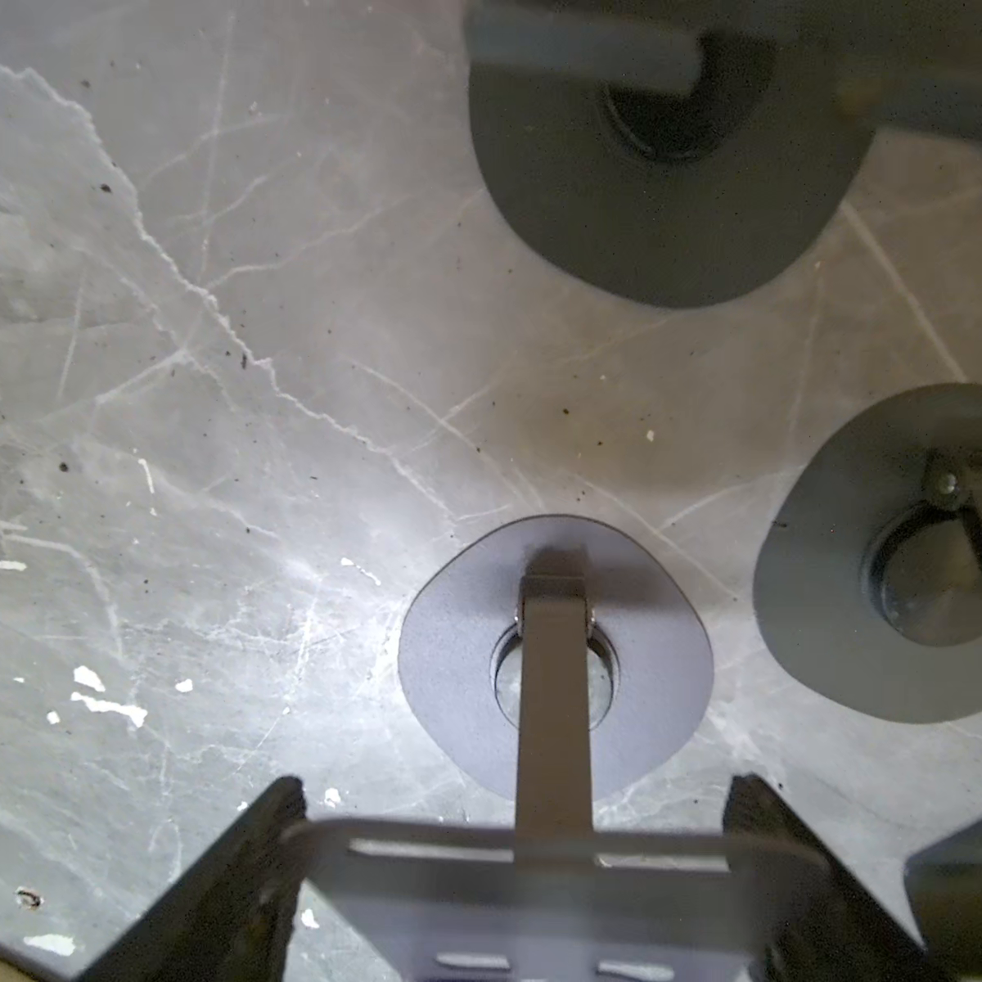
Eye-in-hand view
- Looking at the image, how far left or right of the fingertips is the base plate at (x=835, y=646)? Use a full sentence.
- Compared with the fingertips, the base plate at (x=835, y=646) sits off to the side by 87 millimetres right.
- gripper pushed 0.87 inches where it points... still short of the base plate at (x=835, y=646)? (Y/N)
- Y
